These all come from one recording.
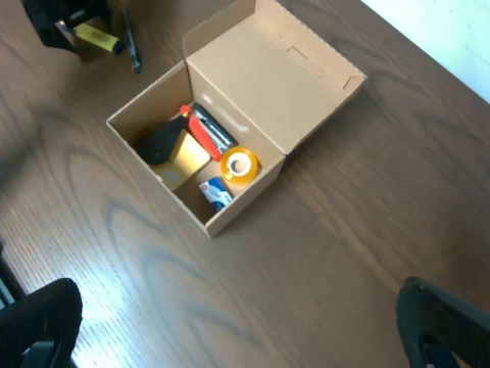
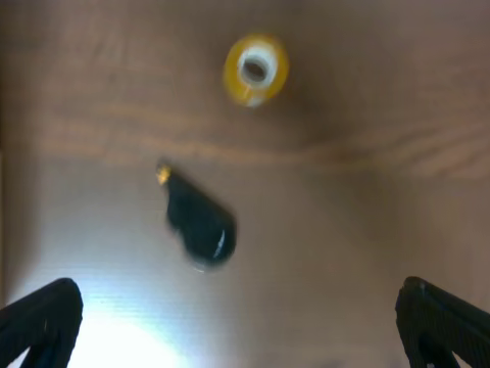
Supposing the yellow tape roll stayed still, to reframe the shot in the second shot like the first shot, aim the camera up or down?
up
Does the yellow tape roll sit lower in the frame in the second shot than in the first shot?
no
